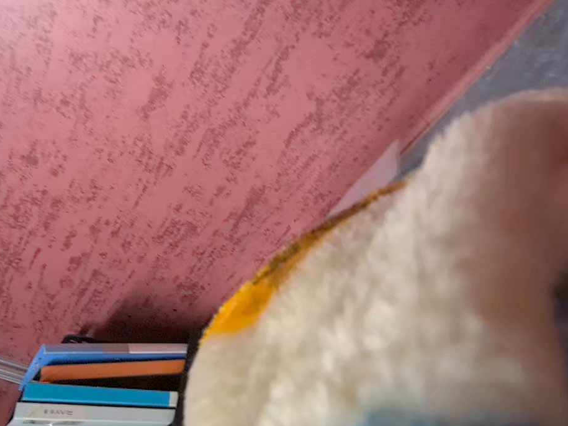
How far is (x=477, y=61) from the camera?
550mm

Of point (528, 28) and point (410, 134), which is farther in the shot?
point (410, 134)

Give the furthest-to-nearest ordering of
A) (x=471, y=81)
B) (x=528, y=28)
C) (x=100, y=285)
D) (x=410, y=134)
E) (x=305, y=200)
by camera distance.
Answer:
(x=100, y=285) > (x=305, y=200) > (x=410, y=134) > (x=471, y=81) > (x=528, y=28)

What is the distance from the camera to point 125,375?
668 millimetres

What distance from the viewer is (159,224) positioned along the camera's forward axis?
2.271ft

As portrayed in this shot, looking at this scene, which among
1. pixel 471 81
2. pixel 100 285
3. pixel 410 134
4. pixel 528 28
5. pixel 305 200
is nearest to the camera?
pixel 528 28

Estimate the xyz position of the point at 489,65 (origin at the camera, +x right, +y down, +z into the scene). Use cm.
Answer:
(25.2, -16.7, 53.0)

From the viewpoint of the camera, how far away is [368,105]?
57.8cm

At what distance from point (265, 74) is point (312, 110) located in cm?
7.9

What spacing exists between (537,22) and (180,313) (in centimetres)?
72.4

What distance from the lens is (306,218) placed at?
695 mm

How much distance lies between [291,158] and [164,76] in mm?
204

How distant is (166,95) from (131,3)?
0.350 ft

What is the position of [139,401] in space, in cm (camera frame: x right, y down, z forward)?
(-23.2, 28.3, 65.0)

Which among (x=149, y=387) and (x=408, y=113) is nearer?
(x=408, y=113)

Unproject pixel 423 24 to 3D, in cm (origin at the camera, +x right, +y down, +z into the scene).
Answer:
(16.8, -21.1, 52.1)

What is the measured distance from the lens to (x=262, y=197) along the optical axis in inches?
26.20

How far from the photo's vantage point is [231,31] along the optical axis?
51.7 cm

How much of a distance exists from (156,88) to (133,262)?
1.064 ft

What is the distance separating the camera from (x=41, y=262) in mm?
741

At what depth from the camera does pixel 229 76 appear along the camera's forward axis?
548 mm

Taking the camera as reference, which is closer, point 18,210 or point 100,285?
point 18,210

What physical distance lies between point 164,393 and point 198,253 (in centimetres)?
22.6
